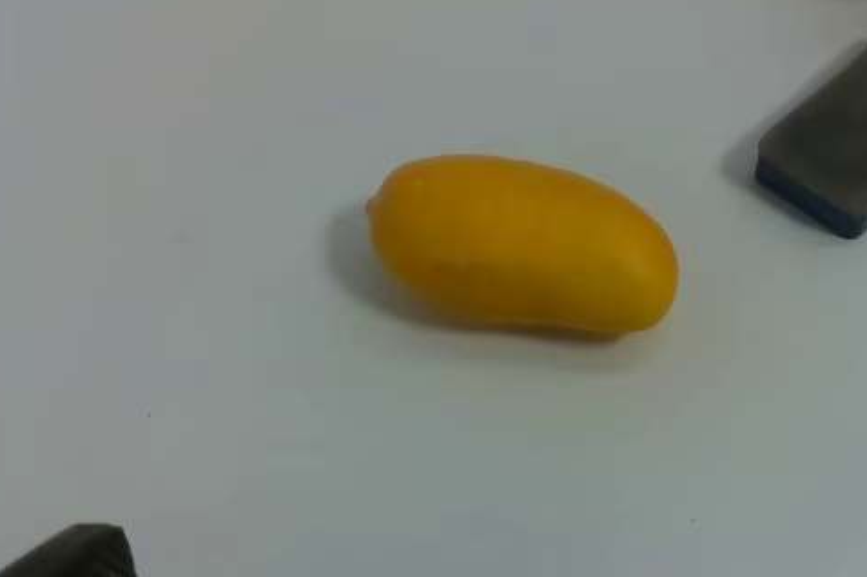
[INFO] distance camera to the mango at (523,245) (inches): 11.5
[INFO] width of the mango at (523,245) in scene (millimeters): 48
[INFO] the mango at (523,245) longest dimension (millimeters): 86
